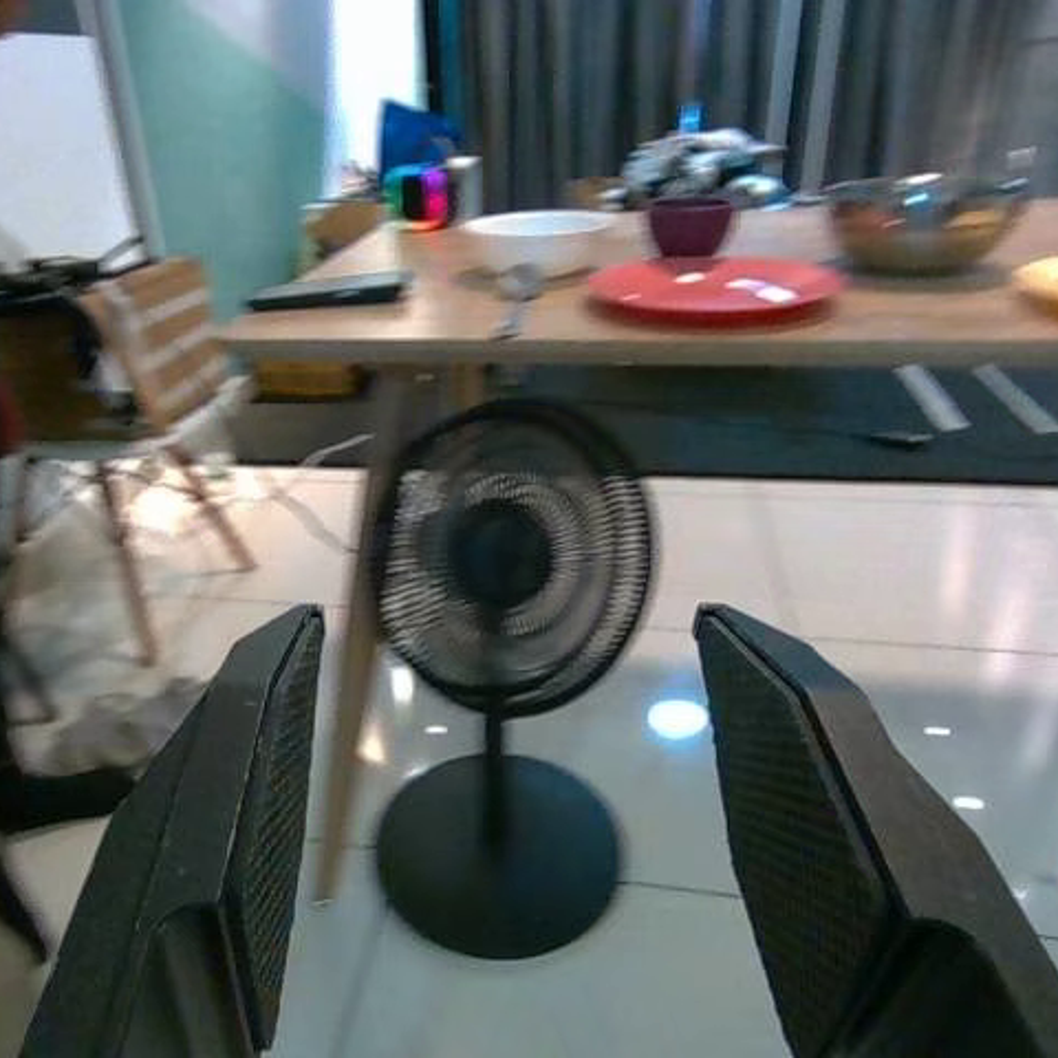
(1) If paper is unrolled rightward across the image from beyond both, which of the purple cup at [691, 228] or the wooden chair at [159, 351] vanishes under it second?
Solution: the purple cup
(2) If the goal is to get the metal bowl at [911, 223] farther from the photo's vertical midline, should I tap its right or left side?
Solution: left
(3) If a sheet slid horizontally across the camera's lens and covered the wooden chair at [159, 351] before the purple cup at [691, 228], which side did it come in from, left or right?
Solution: left
